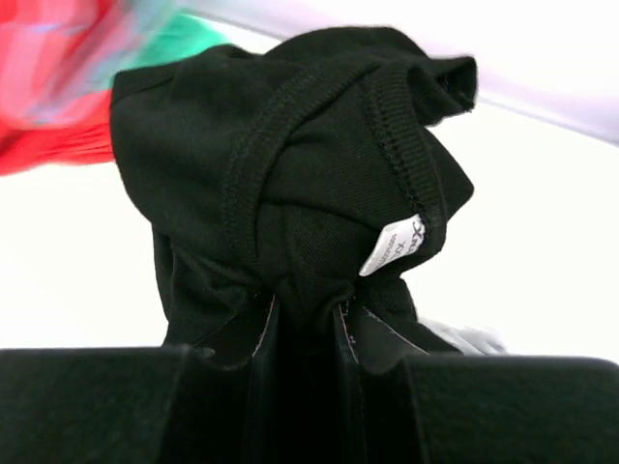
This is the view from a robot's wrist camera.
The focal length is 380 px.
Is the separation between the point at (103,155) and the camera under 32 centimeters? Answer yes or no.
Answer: No.
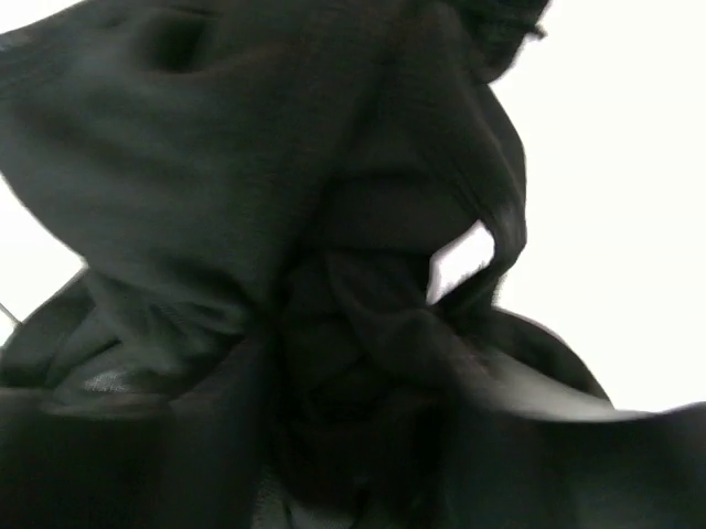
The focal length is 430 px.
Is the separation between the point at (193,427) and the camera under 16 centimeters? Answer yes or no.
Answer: Yes.
